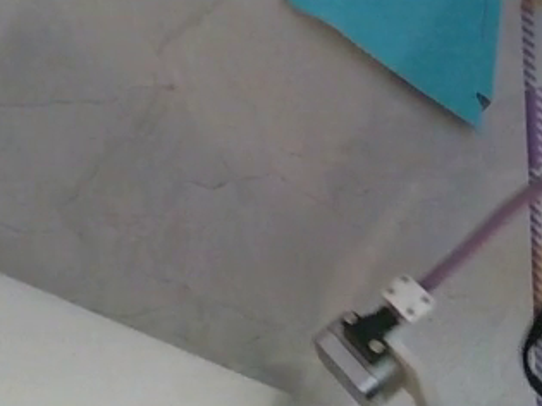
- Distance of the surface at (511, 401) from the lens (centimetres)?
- Its depth is about 61.9 cm.
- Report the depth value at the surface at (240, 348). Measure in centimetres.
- Around 34.4 cm.
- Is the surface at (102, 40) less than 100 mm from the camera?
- No
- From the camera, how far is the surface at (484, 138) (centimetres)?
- Around 61.4 cm.
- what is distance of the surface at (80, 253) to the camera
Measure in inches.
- Close to 10.8 in.
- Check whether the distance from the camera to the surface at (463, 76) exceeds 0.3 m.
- Yes
